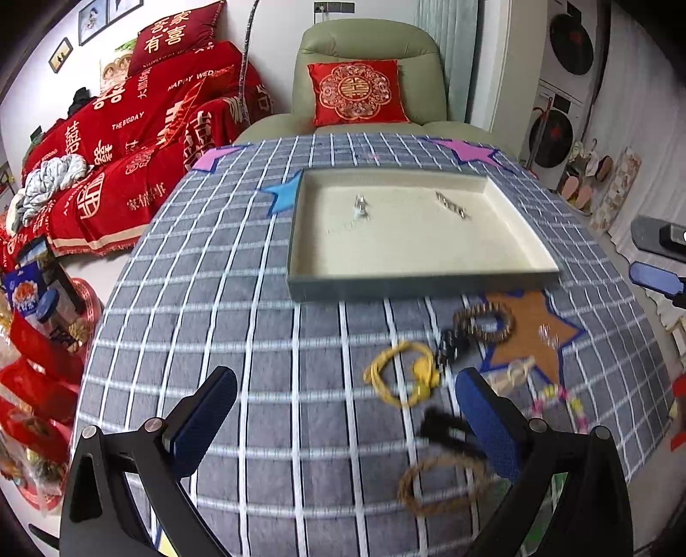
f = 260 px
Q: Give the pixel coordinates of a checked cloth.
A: 214,300
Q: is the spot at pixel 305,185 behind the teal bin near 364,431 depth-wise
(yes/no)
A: The camera can't see the teal bin from here.
